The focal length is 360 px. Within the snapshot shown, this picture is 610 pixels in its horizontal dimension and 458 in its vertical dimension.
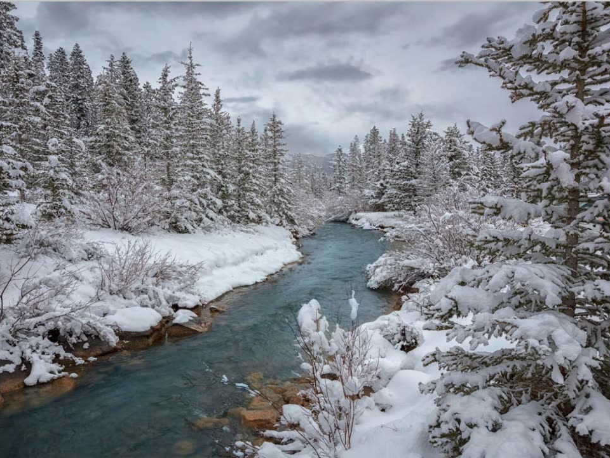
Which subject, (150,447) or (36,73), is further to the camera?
(36,73)

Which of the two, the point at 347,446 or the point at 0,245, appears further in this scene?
the point at 0,245

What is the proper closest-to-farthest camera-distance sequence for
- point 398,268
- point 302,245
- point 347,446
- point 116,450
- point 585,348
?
point 585,348
point 347,446
point 116,450
point 398,268
point 302,245

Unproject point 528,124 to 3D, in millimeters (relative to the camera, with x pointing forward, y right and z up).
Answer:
(4464, 2605, 1233)

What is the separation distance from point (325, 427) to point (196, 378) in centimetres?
443

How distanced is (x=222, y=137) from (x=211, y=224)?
31.1 feet

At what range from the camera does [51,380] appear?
25.6 ft

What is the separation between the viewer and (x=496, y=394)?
12.9 ft

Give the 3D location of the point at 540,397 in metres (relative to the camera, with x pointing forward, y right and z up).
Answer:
(4.23, 2.59, -1.87)

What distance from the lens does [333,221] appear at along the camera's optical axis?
2234 inches

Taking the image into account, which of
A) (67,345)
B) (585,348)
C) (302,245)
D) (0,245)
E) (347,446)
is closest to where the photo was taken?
(585,348)

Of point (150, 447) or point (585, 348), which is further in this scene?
point (150, 447)

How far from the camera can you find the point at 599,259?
401cm

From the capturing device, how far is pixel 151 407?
24.3 feet

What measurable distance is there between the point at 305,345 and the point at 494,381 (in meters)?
2.56

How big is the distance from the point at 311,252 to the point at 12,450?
22.5m

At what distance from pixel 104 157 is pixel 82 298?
18501 millimetres

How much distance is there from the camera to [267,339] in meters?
11.1

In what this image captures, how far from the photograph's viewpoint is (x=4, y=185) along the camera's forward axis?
378 inches

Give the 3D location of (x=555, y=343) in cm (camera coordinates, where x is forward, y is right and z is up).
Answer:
(318, 207, -95)

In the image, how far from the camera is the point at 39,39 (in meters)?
34.9

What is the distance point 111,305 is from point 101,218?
973 centimetres

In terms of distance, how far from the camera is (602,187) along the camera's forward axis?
3620mm
